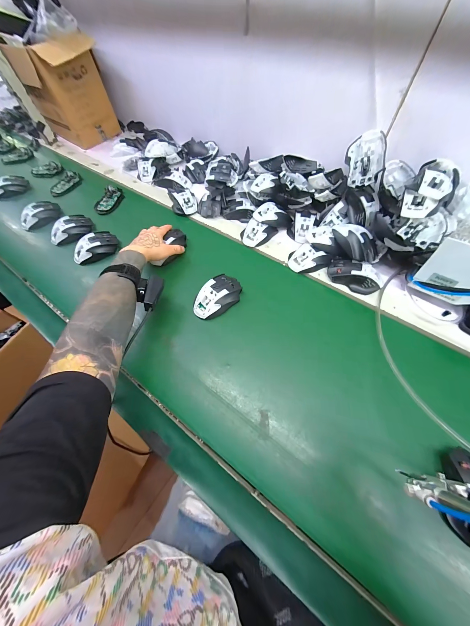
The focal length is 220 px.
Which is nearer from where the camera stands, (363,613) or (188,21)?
(363,613)

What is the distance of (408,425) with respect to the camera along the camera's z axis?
0.36 metres

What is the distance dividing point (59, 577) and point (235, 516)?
254 millimetres

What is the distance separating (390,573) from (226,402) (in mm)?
300

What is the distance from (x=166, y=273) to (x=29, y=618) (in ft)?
1.64

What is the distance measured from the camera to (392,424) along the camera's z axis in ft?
1.23

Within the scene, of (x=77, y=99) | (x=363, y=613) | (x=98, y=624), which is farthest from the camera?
(x=77, y=99)

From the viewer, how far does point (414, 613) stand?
0.27m

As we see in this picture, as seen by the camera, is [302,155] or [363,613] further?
[302,155]

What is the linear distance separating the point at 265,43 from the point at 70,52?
614 millimetres

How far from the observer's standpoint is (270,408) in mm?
386

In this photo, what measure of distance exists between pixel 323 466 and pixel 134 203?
803 millimetres

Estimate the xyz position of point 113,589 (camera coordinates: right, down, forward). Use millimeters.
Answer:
(-79, 181, 145)

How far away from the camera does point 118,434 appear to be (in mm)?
468

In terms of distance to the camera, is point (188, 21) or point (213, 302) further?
point (188, 21)

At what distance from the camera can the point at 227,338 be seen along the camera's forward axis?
45.2 centimetres

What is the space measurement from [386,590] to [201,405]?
0.33 meters

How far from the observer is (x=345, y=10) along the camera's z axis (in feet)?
1.28

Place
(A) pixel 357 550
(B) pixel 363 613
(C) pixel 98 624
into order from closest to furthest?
1. (C) pixel 98 624
2. (B) pixel 363 613
3. (A) pixel 357 550

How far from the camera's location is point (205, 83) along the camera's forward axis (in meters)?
0.64

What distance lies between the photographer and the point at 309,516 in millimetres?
314

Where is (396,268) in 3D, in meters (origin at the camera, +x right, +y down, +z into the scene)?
(0.371, -0.103, 0.509)

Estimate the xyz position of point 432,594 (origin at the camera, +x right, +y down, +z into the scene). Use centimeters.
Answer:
(24.5, 34.9, 27.4)
